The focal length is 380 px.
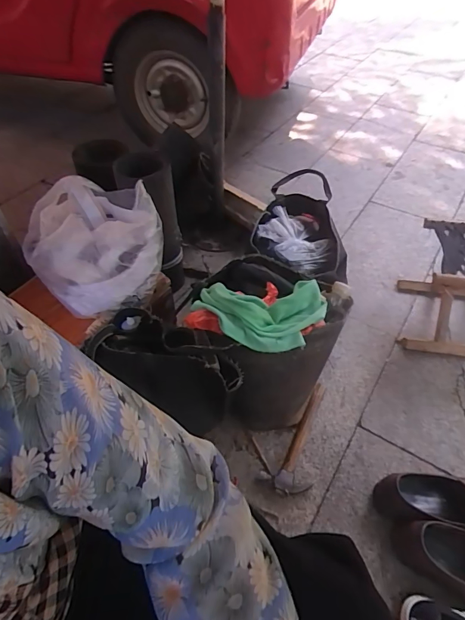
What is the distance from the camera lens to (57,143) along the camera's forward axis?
79.77 inches

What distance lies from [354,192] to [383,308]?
61.1 cm

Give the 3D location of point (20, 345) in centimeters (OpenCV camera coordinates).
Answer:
(-10.6, 1.8, 19.1)

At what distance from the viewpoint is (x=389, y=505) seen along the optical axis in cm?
72.7

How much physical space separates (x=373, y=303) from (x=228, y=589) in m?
0.95

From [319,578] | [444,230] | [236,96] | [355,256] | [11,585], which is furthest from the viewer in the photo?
[236,96]

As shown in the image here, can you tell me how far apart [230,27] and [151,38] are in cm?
37.6

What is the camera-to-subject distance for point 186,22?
138.2 centimetres

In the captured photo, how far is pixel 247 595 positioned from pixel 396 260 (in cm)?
112.5

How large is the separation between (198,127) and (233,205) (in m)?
0.64

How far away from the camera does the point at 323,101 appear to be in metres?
2.14

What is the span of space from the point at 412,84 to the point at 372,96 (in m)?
0.27

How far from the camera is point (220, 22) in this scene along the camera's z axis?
91.7 centimetres

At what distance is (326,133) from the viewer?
1862 millimetres

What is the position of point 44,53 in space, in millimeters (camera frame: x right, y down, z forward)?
(-845, -1150, 1712)

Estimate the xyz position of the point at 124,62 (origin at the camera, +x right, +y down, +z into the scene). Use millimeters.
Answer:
(-491, -1128, 1740)

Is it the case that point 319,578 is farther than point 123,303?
No

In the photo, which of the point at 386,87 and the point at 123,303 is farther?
the point at 386,87

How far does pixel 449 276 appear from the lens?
820 millimetres

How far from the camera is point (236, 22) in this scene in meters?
1.33

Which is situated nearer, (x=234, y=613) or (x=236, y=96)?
(x=234, y=613)

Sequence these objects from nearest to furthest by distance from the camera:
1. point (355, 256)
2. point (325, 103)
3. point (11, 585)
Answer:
point (11, 585) < point (355, 256) < point (325, 103)

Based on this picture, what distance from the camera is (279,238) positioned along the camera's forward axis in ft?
3.23
